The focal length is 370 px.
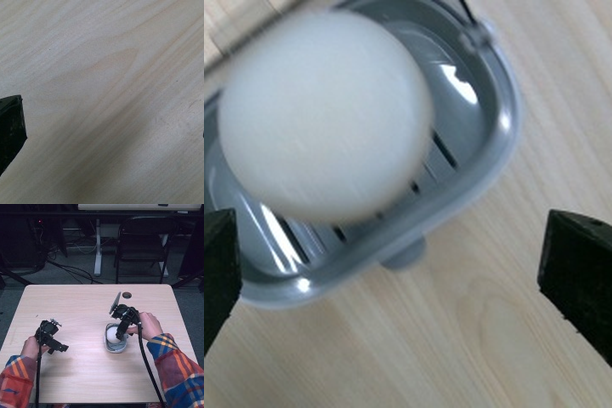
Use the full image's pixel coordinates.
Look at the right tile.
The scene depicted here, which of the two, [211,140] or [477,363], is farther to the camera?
[477,363]

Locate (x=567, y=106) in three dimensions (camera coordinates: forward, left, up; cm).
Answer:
(18.4, -7.4, 4.6)

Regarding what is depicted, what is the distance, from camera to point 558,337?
20.8cm

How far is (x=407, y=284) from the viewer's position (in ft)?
0.623

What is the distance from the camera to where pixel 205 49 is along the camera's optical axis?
0.156 m

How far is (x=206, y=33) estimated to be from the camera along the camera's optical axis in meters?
0.155

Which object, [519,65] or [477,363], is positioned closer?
[519,65]

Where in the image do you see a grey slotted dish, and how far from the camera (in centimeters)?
[498,128], 14.2 centimeters

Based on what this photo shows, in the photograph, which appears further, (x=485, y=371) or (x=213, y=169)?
(x=485, y=371)

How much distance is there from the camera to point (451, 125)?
0.514 ft

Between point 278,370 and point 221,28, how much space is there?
0.564 feet

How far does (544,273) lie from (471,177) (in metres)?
0.053

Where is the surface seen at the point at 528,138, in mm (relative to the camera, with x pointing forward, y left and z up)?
(184, -56, 31)

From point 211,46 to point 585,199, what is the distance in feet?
0.630

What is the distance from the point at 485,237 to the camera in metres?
0.191

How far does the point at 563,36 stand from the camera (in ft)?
0.584

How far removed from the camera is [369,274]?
18.6cm

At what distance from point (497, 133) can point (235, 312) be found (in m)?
0.151
